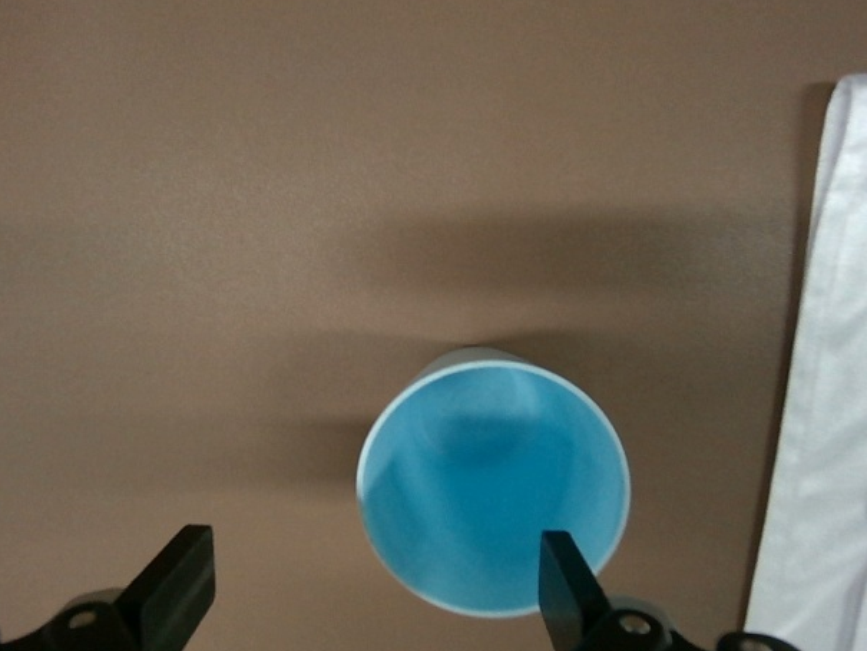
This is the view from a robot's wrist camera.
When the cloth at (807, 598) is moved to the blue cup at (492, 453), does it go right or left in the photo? left
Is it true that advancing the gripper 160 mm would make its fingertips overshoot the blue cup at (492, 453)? yes
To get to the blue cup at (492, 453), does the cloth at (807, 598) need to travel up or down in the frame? up
